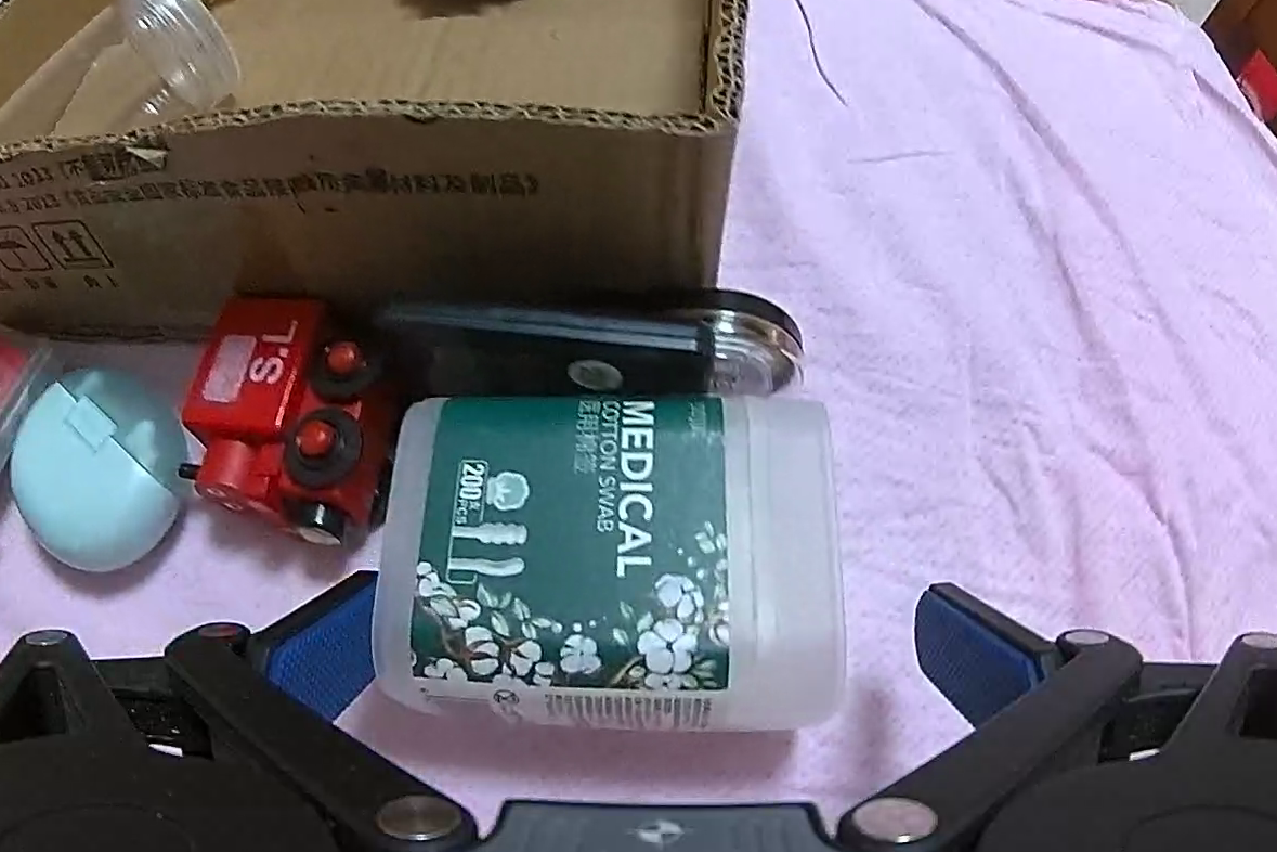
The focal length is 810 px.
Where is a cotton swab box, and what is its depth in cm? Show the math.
Location: (601, 554)
Edge pixels: (380, 564), (839, 564)
Apparent size = 839 - 380 = 459 px
Real size ≈ 8.1 cm
Depth = focal length × real size / apparent size = 810 × 8.1 / 459 = 14.3 cm
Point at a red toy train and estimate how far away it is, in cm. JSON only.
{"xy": [287, 413], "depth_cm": 16.4}
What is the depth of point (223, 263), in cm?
17.1
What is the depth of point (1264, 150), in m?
0.26
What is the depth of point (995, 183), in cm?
24.4
